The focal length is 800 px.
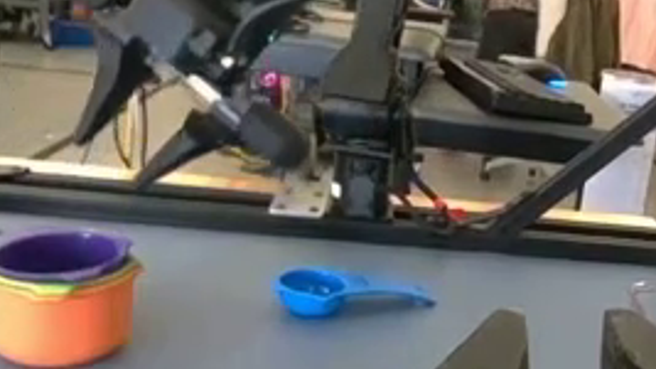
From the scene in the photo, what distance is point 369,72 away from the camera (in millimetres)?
722

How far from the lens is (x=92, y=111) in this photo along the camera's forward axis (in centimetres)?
56.4

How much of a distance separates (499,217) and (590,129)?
0.42 metres

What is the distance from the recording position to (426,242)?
75.9 cm

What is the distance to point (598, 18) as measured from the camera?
374.9 centimetres

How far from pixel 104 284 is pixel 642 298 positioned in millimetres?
427

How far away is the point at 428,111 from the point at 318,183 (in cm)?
37.8

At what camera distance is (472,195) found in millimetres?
1139

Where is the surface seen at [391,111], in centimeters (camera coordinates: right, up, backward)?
(6.1, 6.5, -72.7)

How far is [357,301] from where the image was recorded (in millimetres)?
628

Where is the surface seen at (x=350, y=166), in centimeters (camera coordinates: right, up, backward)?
(2.4, 1.7, -76.6)

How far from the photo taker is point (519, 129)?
110.9cm

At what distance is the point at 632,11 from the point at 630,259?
4245 mm

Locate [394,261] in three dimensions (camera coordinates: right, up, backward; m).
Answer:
(0.062, -0.070, -0.719)

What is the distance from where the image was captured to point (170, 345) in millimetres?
546

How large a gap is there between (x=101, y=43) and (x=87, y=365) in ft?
0.66

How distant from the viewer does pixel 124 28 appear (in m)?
0.53

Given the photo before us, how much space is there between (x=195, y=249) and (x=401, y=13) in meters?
0.28
